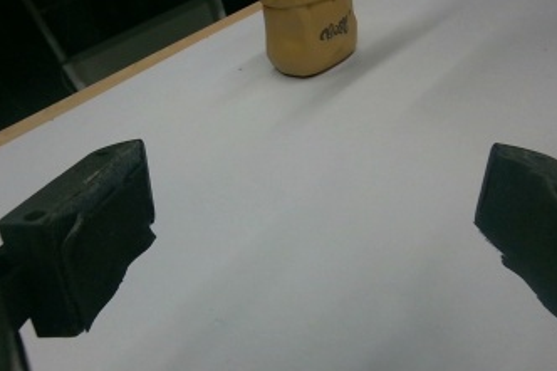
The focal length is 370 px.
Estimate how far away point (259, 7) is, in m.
0.57
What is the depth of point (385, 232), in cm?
18.0
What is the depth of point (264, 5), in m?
0.30
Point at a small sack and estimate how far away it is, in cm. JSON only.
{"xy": [309, 15], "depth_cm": 28.6}
